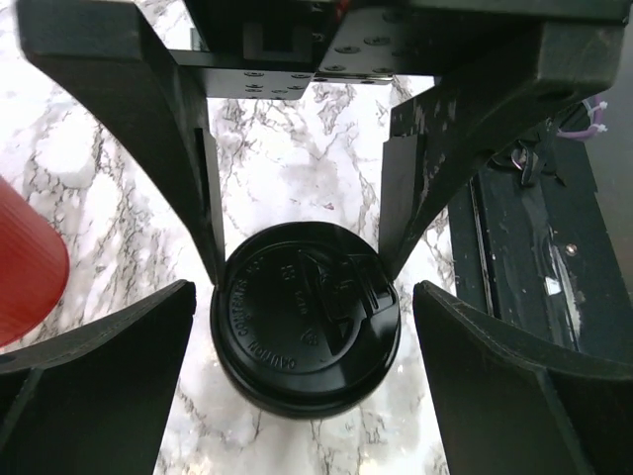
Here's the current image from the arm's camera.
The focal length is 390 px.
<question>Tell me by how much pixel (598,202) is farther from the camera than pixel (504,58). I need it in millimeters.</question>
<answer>289</answer>
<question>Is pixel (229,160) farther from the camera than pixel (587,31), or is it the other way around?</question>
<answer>pixel (229,160)</answer>
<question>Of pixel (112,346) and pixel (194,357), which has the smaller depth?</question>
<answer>pixel (112,346)</answer>
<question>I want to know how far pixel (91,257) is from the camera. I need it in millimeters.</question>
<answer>284</answer>
